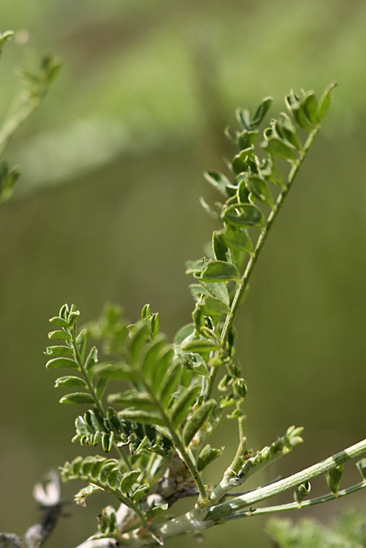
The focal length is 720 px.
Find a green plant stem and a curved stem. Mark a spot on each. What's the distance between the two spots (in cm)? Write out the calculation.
Green plant stem: at (257, 253), depth ≈ 11.5 cm
Curved stem: at (93, 392), depth ≈ 12.9 cm
Offset in the image plane ≈ 3.7 cm
Depth offset = 12.9 − 11.5 = 1.4 cm
Straight-line distance = √(offset in the image plane² + depth offset²) = √(3.7² + 1.4²) = 4.0 cm
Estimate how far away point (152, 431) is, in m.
0.130
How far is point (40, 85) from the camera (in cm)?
16.8
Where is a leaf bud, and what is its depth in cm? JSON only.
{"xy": [335, 479], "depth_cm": 12.1}
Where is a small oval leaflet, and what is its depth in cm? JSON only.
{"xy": [197, 421], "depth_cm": 10.8}
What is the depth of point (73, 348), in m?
0.125
